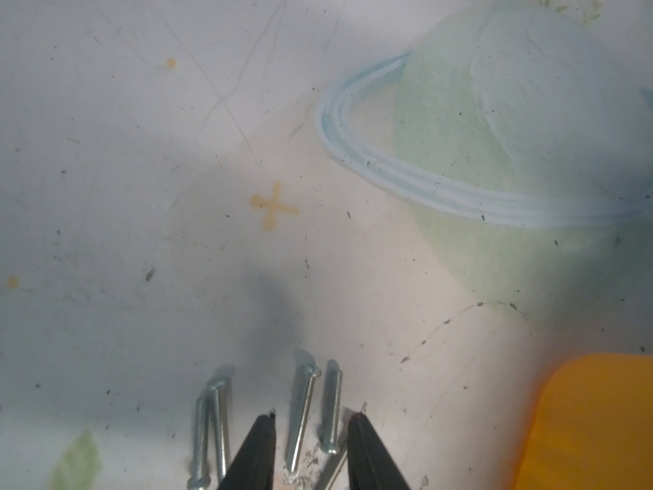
Prompt: does the gripper need to shift left to line up with the shallow yellow-orange plastic storage box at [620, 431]
(Y/N)
Response: N

Prompt: Forward distance along the gripper's axis, fingertips to the thin silver-grey metal screw at [309, 371]?
Response: about 31 millimeters

Prompt: How far in the gripper's pointing direction does the shallow yellow-orange plastic storage box lie beyond the fingertips?
Response: about 6 millimeters

